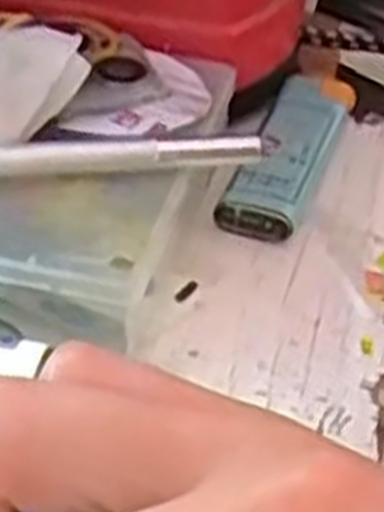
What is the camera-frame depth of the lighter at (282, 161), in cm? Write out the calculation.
Opposite edges: (335, 81), (245, 237)
Physical span parallel to the image plane ~ 5.4 cm
Span in the image = sqrt((335 - 245)**2 + (237 - 81)**2) = 180 px
Focal length ~ 1210 px
Distance from the camera = focal length * physical span / span in the image = 1210 * 5.4 / 180 = 36.3 cm
